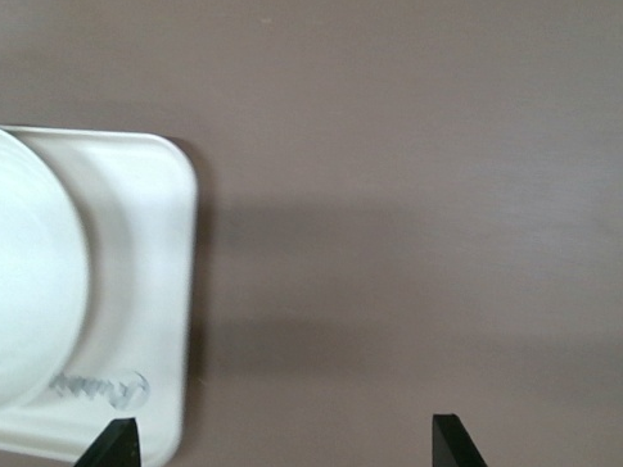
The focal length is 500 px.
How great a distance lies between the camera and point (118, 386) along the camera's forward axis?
336mm

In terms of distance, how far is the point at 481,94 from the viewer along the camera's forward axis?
11.56 inches

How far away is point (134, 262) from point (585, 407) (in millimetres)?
296

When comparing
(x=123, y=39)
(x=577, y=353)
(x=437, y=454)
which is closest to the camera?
(x=437, y=454)

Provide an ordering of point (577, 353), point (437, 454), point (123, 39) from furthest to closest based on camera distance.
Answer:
point (123, 39), point (577, 353), point (437, 454)

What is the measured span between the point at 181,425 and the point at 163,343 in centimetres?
5.8

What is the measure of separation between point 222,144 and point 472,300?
0.605 feet

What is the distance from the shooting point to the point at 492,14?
0.291m

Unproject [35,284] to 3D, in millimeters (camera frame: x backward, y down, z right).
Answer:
(-345, 35, -192)

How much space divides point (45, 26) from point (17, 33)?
0.022 meters

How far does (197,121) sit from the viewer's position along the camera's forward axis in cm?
32.5

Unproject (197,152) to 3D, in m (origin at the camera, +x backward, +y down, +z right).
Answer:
(-0.326, -0.053, -0.074)

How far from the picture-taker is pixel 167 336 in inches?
12.96

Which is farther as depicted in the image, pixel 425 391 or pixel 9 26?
pixel 9 26

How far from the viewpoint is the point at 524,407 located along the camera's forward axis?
0.294 m

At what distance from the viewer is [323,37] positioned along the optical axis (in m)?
0.309

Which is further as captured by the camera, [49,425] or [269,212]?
[49,425]

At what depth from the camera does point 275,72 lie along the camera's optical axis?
31.5cm

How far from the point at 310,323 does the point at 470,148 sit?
0.146 m

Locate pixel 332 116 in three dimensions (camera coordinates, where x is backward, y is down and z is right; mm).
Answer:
(-310, -73, 13)

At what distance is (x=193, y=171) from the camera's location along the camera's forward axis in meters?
0.326

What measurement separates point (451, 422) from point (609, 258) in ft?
0.663

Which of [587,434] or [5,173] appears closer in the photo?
[587,434]
